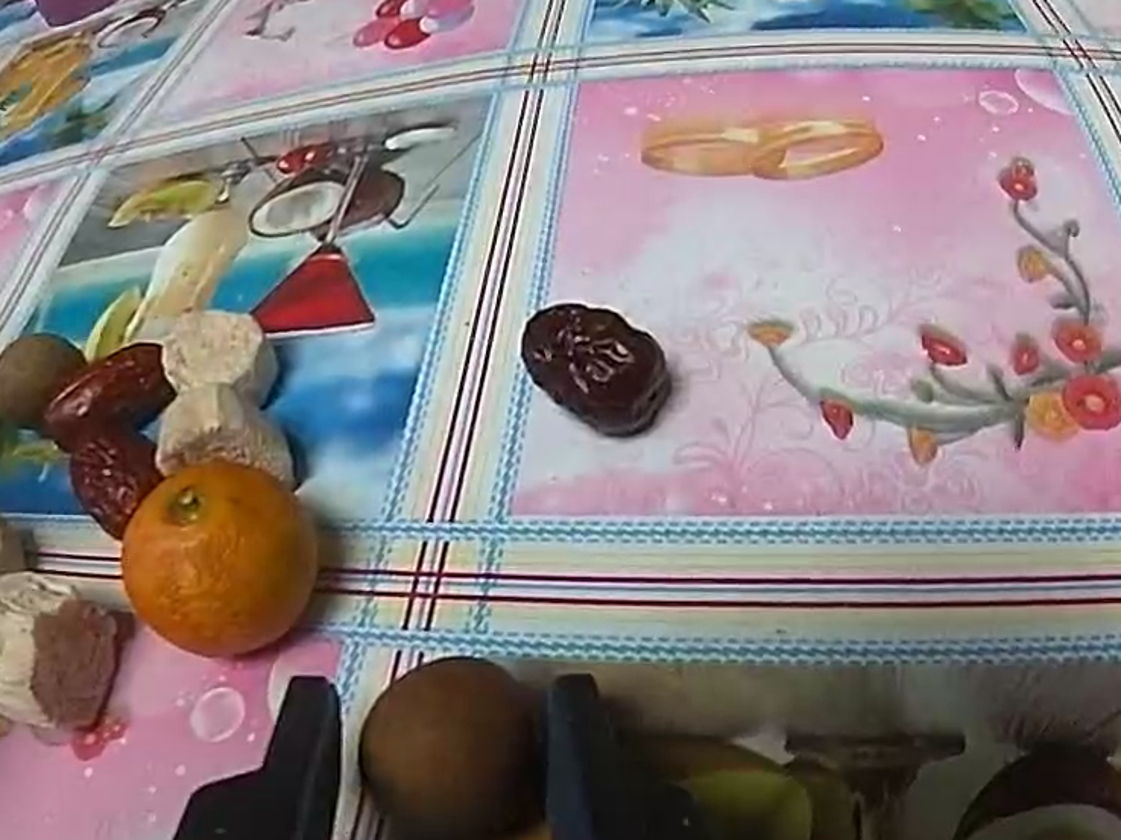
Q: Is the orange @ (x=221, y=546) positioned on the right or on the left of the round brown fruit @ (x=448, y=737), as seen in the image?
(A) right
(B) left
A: (B) left
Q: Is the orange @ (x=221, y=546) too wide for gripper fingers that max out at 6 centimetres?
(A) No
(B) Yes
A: (A) No
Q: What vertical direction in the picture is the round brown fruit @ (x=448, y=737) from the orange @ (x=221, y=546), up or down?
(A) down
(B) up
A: (A) down
